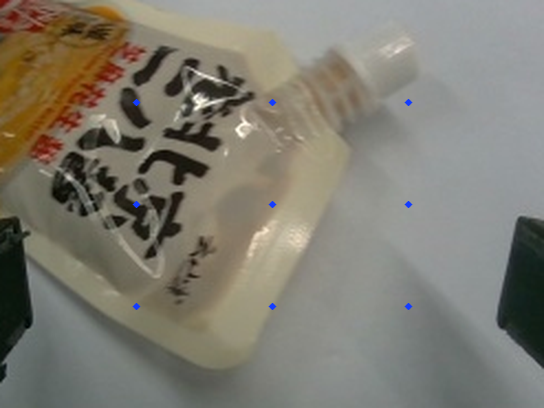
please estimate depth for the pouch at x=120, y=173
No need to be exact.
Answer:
12 cm.
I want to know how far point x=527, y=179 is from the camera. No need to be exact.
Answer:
14 cm.
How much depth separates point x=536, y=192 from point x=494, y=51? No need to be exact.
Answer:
2 cm.
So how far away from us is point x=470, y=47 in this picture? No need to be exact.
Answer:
16 cm.
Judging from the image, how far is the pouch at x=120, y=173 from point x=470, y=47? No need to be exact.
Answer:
12 cm.
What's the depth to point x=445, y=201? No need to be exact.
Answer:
14 cm.
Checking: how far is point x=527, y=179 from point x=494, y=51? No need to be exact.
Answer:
4 cm.
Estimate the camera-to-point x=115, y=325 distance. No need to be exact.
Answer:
13 cm.
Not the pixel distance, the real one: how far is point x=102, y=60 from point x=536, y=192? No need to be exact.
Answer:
13 cm.
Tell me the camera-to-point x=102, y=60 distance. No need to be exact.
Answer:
14 cm.
